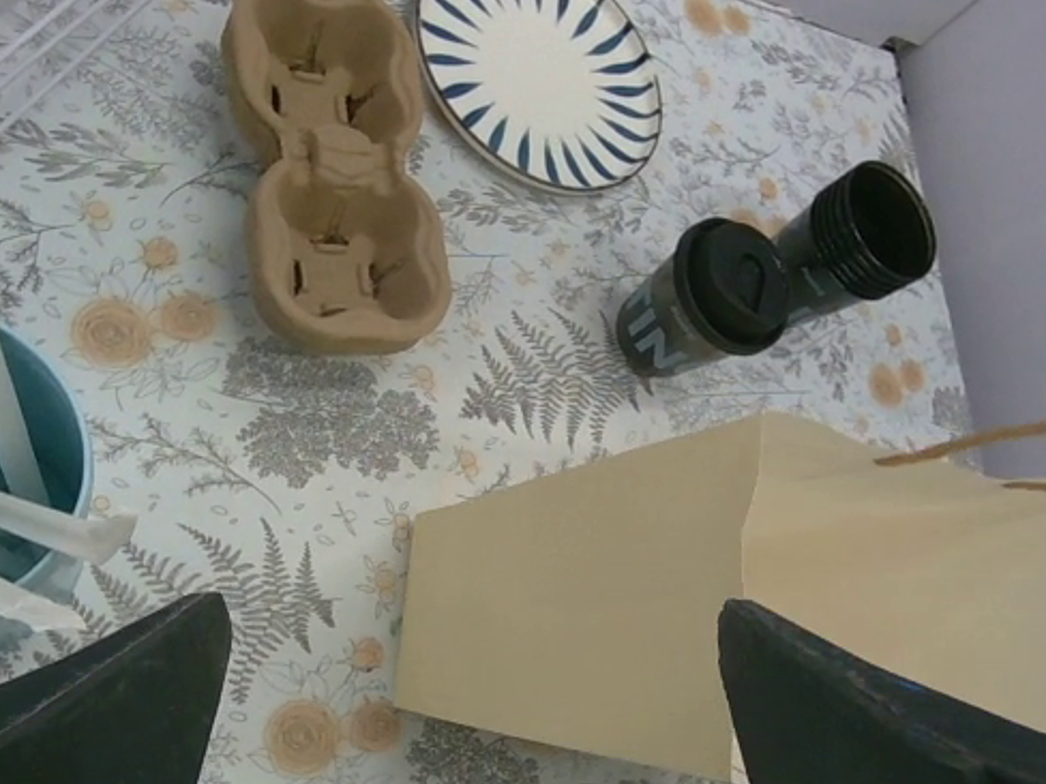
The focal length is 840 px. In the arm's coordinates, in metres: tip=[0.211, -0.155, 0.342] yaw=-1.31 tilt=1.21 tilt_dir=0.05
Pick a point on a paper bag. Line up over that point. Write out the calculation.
Paper bag: at (564, 596)
Where the gripper would land: (170, 707)
Error right in the picture ≈ 0.120 m
Error up in the picture ≈ 0.039 m
Picture right, in the arm's axes = (cos(yaw), sin(yaw)) = (cos(-1.31), sin(-1.31)) = (0.258, -0.966)
Picture up, in the arm's axes = (-sin(yaw), cos(yaw)) = (0.966, 0.258)
Move = error right × picture right + error up × picture up = 0.120 × (0.258, -0.966) + 0.039 × (0.966, 0.258) = (0.069, -0.106) m
New position = tip + move = (0.211, -0.155) + (0.069, -0.106) = (0.280, -0.261) m
Length of the move = √(0.069² + (-0.106)²) = 0.126 m
Lined up before moving (within 0.02 m)? 0.126 ≥ 0.02, so no
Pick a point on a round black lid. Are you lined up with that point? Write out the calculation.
Round black lid: at (731, 273)
Where the gripper would land: (170, 707)
Error right in the picture ≈ 0.280 m
Error up in the picture ≈ 0.262 m
Picture right, in the arm's axes = (cos(yaw), sin(yaw)) = (cos(-1.31), sin(-1.31)) = (0.258, -0.966)
Picture up, in the arm's axes = (-sin(yaw), cos(yaw)) = (0.966, 0.258)
Move = error right × picture right + error up × picture up = 0.280 × (0.258, -0.966) + 0.262 × (0.966, 0.258) = (0.325, -0.203) m
New position = tip + move = (0.211, -0.155) + (0.325, -0.203) = (0.536, -0.358) m
Length of the move = √(0.325² + (-0.203)²) = 0.383 m
Lined up (within 0.02 m)? 0.383 ≥ 0.02, so no
